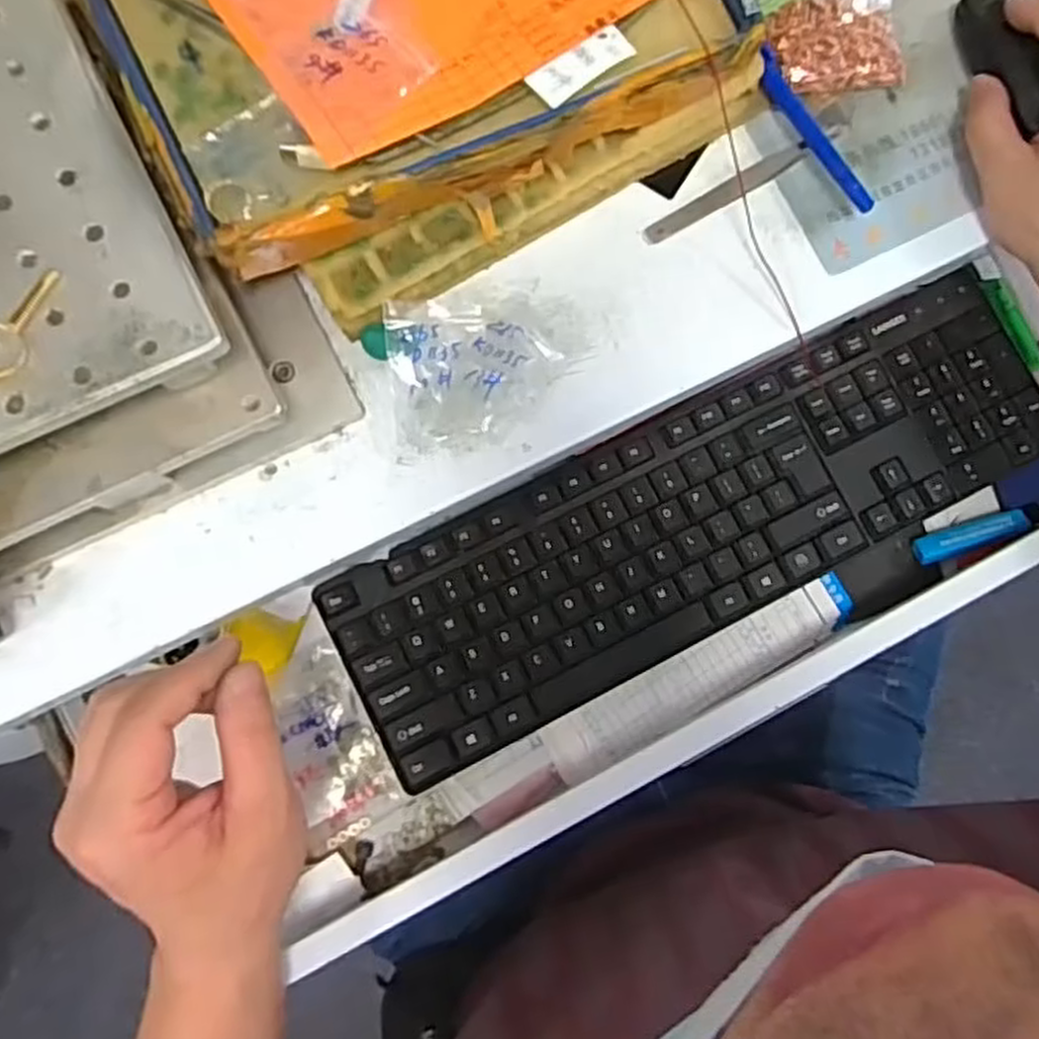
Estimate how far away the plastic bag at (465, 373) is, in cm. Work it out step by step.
Endpoints: (394, 389), (568, 355)
True span ~ 8.7 cm
Span in the image = sqrt((568 - 394)**2 + (389 - 355)**2) = 177 px
Focal length ~ 780 px
Distance from the camera = focal length * true span / span in the image = 780 * 8.7 / 177 = 38.3 cm
